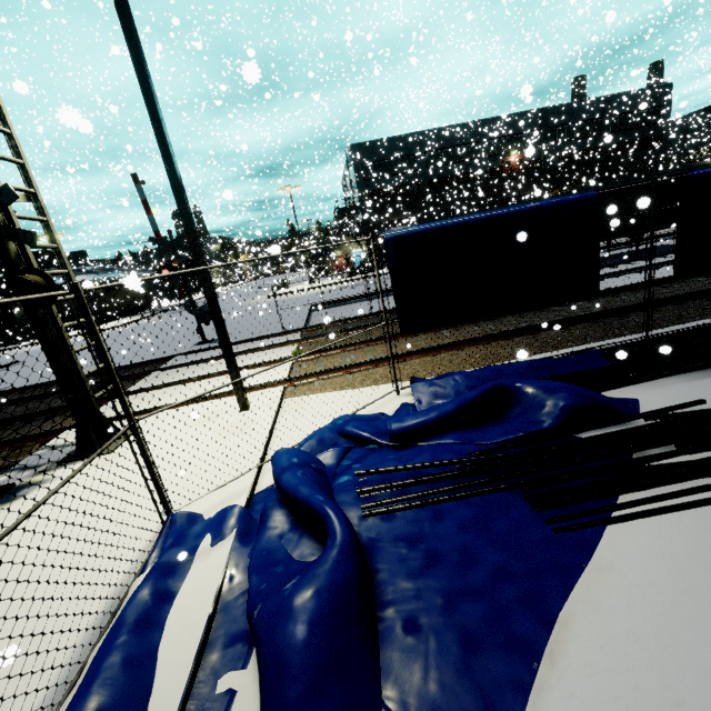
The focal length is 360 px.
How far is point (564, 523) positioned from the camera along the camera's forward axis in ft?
11.7

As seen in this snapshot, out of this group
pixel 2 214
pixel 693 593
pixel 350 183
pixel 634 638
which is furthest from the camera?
pixel 350 183

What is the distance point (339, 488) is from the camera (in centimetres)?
462

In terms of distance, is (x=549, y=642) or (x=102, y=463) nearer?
(x=549, y=642)

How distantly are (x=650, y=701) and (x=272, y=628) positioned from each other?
249cm

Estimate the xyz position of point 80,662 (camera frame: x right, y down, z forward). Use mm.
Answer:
(-2293, 2562, 2965)

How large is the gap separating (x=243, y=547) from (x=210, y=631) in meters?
0.88

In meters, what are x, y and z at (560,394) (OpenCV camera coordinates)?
(2.89, 0.56, 5.02)

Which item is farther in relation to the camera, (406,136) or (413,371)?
(406,136)

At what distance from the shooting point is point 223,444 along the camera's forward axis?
634 centimetres

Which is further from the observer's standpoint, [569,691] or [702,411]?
[702,411]

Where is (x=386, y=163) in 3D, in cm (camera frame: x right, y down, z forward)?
(382, -2395, 4444)

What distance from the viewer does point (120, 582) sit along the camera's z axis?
3744mm

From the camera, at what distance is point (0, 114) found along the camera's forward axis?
238 inches

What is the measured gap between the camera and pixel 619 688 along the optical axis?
230 centimetres

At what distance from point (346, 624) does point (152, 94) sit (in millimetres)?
7988

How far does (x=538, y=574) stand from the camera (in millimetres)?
3084

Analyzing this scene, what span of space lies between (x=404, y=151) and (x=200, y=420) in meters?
46.1

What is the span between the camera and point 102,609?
347 cm

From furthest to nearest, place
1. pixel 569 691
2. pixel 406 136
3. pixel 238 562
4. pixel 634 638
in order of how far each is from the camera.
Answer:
pixel 406 136 → pixel 238 562 → pixel 634 638 → pixel 569 691

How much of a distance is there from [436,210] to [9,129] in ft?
151

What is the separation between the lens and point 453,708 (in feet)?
7.66

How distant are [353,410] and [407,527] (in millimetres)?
3304
